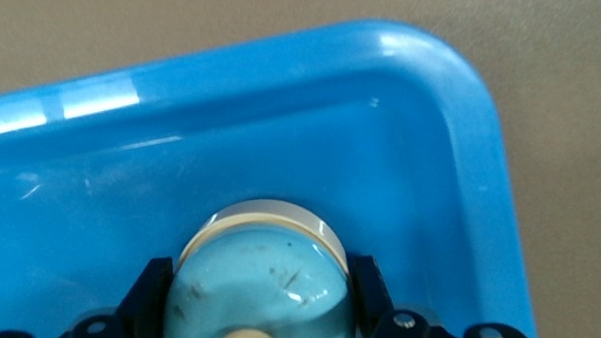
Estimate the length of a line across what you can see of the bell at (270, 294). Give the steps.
Actual size: about 5.3 cm
Edges: (168, 294), (351, 294)
Size in the image = 351 - 168 = 183 px
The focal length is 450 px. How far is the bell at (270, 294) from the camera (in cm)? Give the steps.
Distance from the camera = focal length * actual size / size in the image = 450 * 5.3 / 183 = 13.0 cm
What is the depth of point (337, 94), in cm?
14.3
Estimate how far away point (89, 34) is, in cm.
16.5
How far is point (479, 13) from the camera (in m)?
0.153
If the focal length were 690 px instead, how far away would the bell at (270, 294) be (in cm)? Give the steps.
Distance from the camera = focal length * actual size / size in the image = 690 * 5.3 / 183 = 20.0 cm
